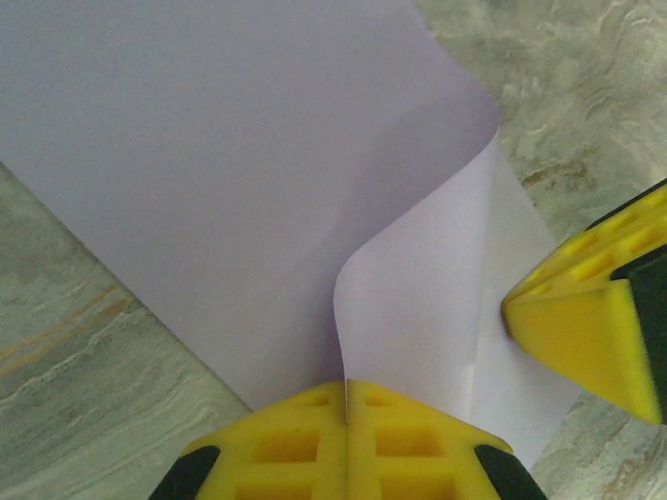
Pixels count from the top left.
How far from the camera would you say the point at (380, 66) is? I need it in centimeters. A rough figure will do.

About 11 centimeters.

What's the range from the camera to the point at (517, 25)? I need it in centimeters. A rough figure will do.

About 12 centimeters.

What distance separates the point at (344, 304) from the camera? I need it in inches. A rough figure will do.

About 4 inches.

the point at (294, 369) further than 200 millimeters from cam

No.

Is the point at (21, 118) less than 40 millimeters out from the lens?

No.

